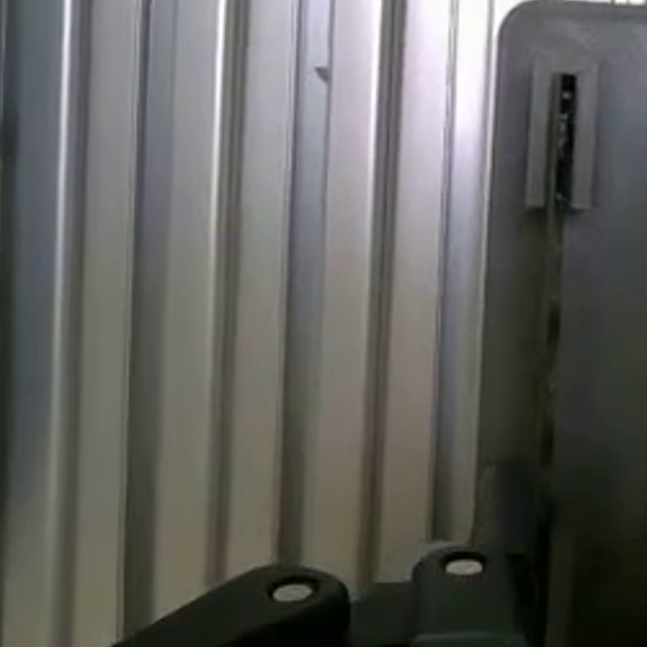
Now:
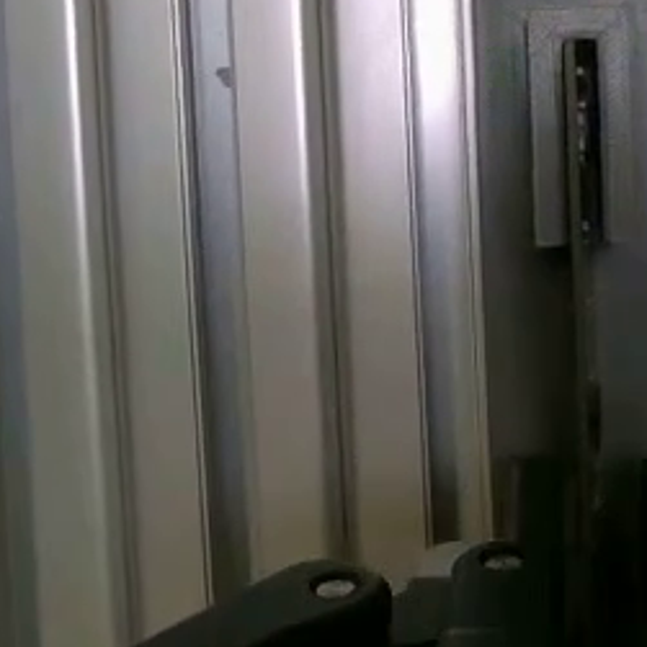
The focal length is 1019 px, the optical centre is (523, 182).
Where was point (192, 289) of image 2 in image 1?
[287, 218]
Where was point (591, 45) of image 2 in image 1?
[573, 79]
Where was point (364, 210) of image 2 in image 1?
[411, 177]
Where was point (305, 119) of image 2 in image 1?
[376, 108]
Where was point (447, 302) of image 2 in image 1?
[462, 244]
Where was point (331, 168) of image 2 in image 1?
[390, 144]
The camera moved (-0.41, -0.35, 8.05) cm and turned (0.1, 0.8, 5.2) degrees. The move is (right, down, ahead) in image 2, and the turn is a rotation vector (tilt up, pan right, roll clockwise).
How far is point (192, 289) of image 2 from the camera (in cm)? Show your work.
In image 1: (287, 218)
Lens distortion: small
Corrected for the turn = (287, 218) rotated by (-0.1, -0.8, -5.2) degrees = (276, 242)
Parallax in x = 276 - 192 = 84 px
Pixels from centre = 276 - 523 = -247 px
Depth = (focal length * move right - pixels from centre * move ahead) / parallax = (1019 * (-0.41) - (-247) * 8.05) / 84 = (-417.79 - (-1988.35)) / 84 = 1570.56 / 84 = 18.7 cm
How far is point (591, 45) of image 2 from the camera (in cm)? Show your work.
In image 1: (573, 79)
Lens distortion: small
Corrected for the turn = (573, 79) rotated by (-0.1, -0.8, -5.2) degrees = (549, 77)
Parallax in x = 549 - 591 = -42 px
Pixels from centre = 549 - 523 = 26 px
Depth = (focal length * move right - pixels from centre * move ahead) / parallax = (1019 * (-0.41) - 26 * 8.05) / (-42) = (-417.79 - 209.3) / (-42) = -627.09 / (-42) = 14.9 cm
